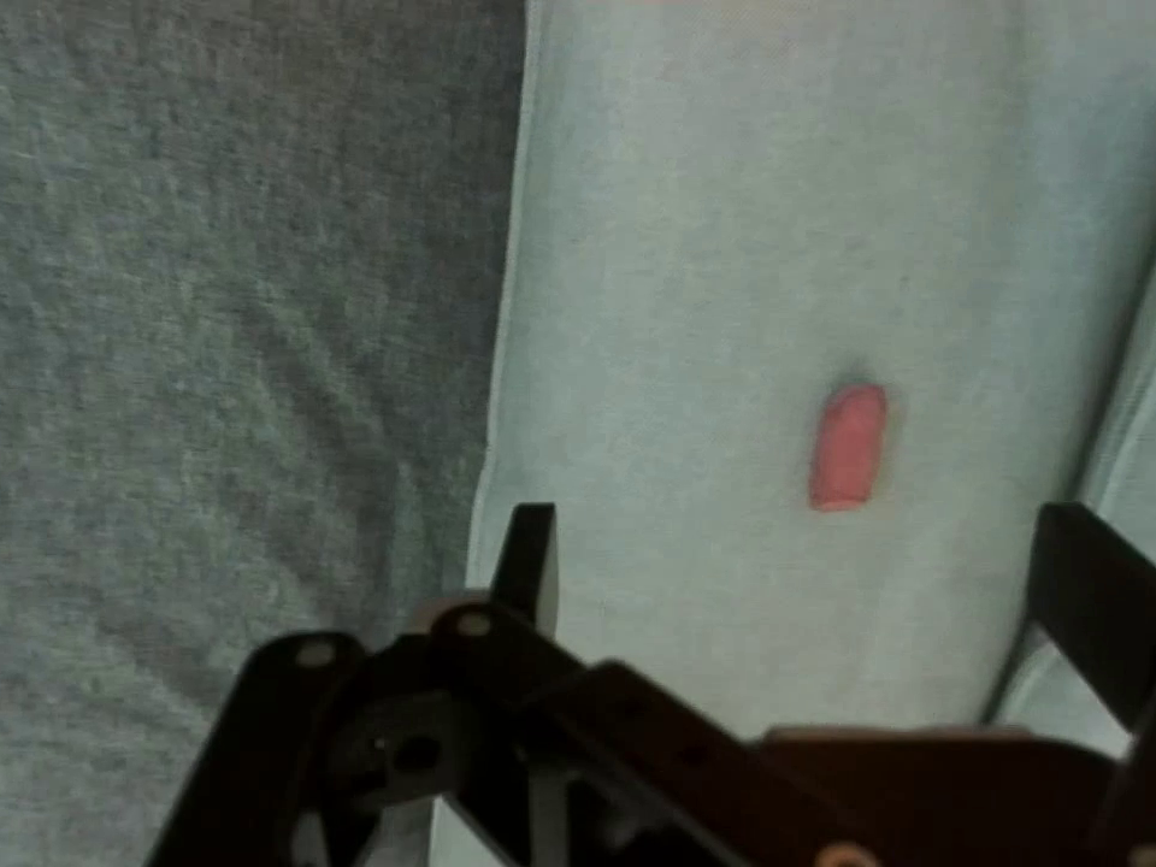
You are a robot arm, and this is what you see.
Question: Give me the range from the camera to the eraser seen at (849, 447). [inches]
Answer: Estimated at 14.1 inches.

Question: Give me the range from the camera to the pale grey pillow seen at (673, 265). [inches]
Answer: Estimated at 13.1 inches.

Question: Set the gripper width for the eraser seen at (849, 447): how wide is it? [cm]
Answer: Looks like 2.9 centimeters.

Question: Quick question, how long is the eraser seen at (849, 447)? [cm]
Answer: 5.7 centimeters, roughly.

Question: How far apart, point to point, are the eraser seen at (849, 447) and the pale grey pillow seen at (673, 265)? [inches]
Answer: Just about 4.1 inches.

